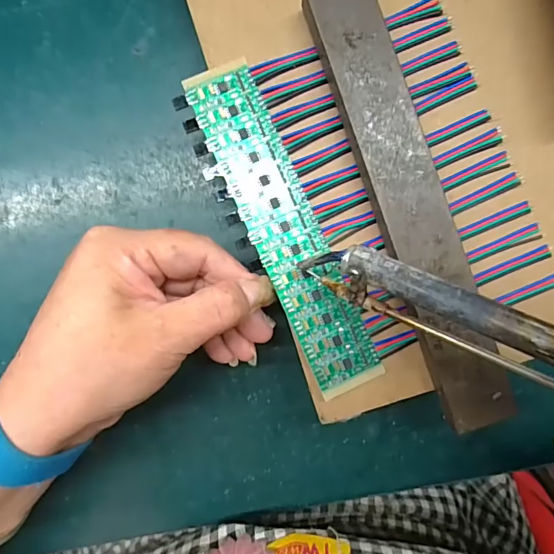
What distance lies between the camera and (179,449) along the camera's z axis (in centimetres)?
25.9

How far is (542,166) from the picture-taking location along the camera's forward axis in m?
0.21

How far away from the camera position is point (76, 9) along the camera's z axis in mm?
249

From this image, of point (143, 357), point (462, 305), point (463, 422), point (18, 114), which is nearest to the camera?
point (462, 305)

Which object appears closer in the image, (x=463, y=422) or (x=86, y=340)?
(x=86, y=340)

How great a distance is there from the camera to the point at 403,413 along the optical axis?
257 mm

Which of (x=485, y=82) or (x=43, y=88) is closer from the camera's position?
(x=485, y=82)

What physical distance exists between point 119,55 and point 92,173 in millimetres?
68

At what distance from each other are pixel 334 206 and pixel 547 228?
0.10 m

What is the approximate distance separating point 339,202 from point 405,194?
1.26 inches

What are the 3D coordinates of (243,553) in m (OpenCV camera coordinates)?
(-0.015, 0.128, 0.211)

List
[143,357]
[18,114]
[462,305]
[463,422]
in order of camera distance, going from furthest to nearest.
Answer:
[18,114]
[463,422]
[143,357]
[462,305]

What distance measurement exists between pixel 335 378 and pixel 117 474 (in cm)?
14.3

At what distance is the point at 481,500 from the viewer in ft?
0.97

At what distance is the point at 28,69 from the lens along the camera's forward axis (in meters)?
0.25

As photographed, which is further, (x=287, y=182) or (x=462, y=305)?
(x=287, y=182)

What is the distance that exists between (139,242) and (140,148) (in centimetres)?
8.7

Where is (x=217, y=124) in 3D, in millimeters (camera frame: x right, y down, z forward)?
(-28, -73, 212)

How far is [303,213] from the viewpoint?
216 mm

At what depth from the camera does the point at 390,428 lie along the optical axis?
25.8 cm

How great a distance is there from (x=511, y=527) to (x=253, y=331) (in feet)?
0.76

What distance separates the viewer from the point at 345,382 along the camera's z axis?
0.712ft

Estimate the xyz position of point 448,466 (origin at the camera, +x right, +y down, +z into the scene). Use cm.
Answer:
(9.8, 10.9, 26.0)
